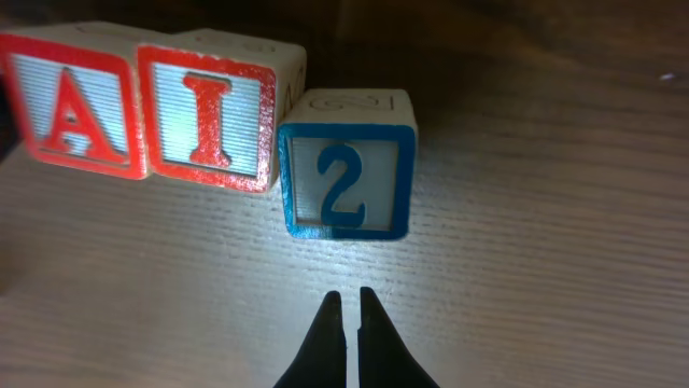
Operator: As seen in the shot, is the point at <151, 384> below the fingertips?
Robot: Yes.
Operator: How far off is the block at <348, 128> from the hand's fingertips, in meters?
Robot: 0.053m.
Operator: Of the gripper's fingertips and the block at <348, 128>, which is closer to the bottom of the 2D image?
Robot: The gripper's fingertips.
